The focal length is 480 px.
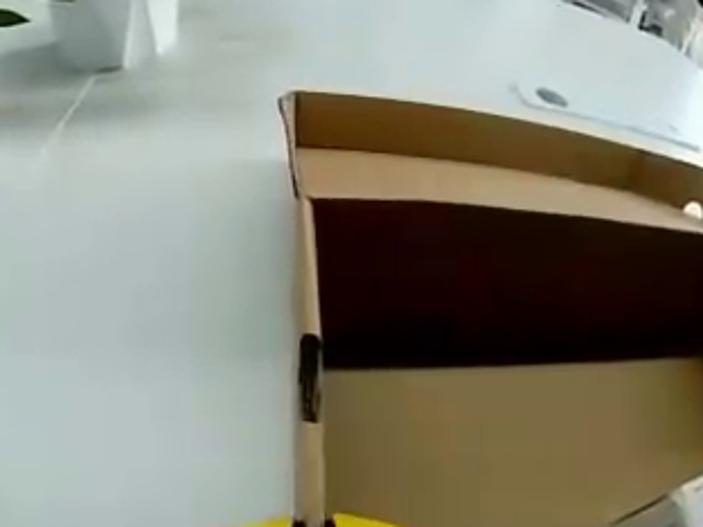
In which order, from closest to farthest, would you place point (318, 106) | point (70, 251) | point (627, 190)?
point (70, 251) → point (318, 106) → point (627, 190)

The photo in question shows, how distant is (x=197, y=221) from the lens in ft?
0.950

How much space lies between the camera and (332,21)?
55.8cm

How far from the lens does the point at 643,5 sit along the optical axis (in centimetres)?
251.8

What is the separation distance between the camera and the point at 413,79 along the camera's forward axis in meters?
0.460

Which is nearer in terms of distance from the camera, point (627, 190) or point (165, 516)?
point (165, 516)

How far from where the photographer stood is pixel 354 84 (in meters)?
0.436

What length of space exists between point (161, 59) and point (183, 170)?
21.4 centimetres

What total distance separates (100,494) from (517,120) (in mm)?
353

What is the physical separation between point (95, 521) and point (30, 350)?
105 mm

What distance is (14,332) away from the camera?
21.8 centimetres

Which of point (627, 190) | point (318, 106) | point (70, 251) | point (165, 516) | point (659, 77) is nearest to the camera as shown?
point (165, 516)

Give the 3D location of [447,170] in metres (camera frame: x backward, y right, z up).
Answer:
(-0.281, 0.058, 0.057)

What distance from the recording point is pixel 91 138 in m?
0.344

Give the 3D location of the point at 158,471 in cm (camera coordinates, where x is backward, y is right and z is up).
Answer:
(-18.5, -8.5, -9.2)

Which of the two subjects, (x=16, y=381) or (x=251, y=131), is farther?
(x=251, y=131)

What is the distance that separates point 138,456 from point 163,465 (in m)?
0.013

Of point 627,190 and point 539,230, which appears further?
point 627,190

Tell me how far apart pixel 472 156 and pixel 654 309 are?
6.62 inches

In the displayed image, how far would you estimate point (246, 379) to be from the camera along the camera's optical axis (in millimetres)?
223

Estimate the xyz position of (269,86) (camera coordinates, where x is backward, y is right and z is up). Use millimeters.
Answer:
(-418, -74, 166)

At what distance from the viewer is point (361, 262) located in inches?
7.75

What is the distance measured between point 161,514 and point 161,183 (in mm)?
222
